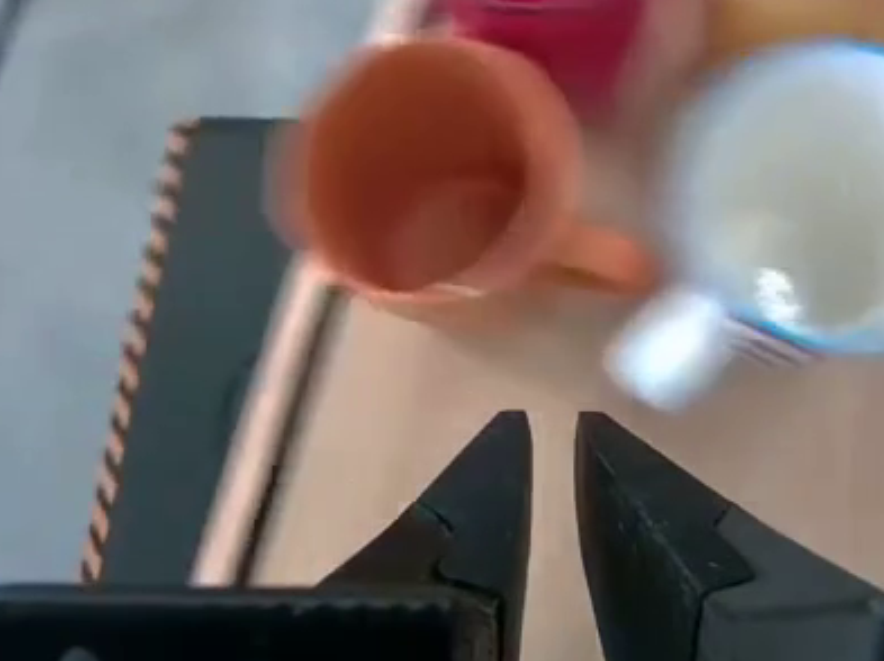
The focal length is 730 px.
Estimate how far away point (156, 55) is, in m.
1.439
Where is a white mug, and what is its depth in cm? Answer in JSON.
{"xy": [851, 212], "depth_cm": 18.7}
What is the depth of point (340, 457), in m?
0.301
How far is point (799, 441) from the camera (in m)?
0.316
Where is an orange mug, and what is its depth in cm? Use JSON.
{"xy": [430, 178], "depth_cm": 28.8}
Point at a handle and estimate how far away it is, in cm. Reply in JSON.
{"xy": [671, 354], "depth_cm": 19.6}
